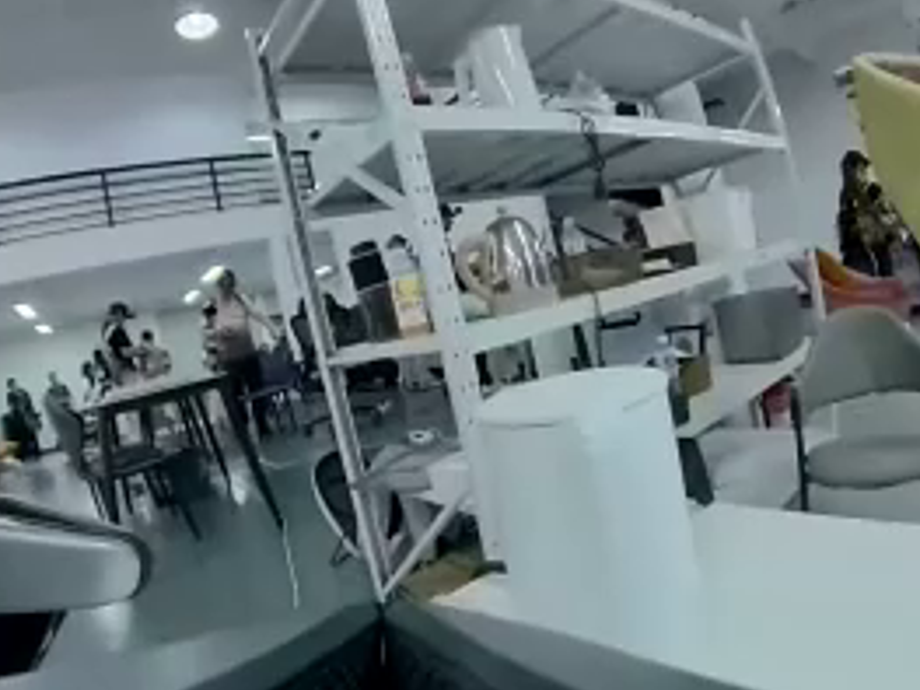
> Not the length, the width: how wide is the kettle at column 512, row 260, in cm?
The kettle at column 512, row 260: about 19.4 centimetres.
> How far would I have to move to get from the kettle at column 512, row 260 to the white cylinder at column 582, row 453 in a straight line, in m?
Close to 0.868 metres.
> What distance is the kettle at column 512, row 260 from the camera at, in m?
It's roughly 1.109 metres from the lens.
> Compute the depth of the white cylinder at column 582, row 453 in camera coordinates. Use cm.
Roughly 28.9 centimetres.
